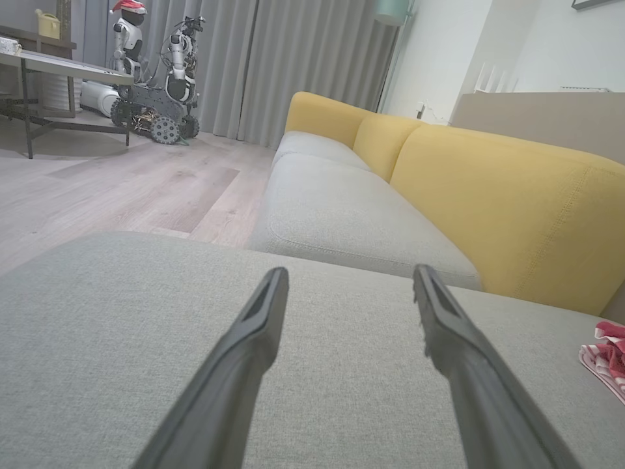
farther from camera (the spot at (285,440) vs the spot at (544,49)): The spot at (544,49).
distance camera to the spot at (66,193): 142 cm.
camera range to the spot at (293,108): 285 cm.
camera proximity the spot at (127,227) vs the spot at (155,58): The spot at (127,227).
